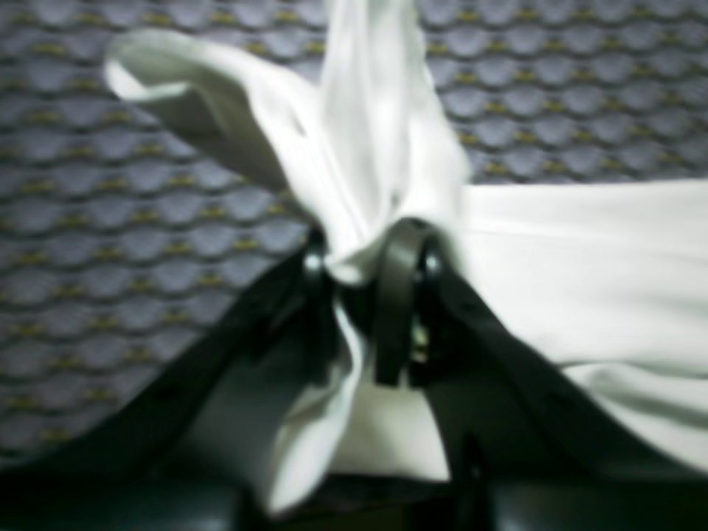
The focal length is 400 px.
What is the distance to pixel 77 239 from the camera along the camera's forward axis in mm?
229

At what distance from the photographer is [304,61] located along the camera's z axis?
242 millimetres

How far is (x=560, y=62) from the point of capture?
24.7cm

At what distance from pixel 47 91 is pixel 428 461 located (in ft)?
0.98

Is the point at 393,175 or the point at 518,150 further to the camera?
the point at 518,150

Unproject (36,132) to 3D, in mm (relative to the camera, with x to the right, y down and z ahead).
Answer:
(-182, -76, 232)

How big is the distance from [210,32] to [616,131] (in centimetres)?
25.7

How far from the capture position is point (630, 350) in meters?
0.21

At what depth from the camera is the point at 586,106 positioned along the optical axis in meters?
0.25

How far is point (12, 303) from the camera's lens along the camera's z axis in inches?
8.83

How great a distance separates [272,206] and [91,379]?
141mm

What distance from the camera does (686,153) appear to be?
0.824 feet

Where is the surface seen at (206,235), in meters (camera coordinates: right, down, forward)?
(-0.084, -0.017, 0.232)

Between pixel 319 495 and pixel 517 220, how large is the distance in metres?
0.19

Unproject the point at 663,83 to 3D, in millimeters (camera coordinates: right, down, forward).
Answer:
(198, -117, 251)

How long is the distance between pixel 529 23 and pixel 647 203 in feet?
0.43

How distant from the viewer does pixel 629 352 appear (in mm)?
215

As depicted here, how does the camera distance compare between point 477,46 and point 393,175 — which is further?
point 477,46

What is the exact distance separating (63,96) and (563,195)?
297 millimetres

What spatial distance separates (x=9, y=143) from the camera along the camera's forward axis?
9.06 inches

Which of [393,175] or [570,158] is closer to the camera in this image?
[393,175]
